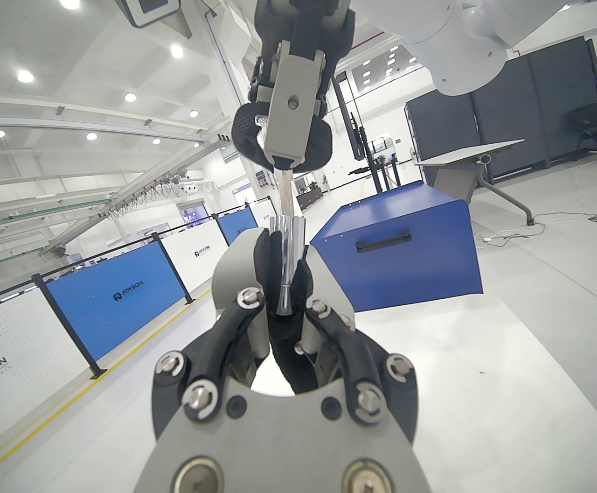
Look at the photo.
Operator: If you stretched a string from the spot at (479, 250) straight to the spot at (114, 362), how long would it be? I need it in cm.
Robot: 396.0 centimeters
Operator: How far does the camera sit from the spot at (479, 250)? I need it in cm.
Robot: 181.7 centimeters
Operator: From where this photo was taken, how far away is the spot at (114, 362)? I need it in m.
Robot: 2.515 meters
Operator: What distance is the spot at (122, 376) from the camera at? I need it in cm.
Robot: 210.7 centimeters
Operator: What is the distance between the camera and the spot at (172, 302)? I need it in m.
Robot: 3.439 meters
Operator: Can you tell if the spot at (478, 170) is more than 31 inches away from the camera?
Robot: Yes
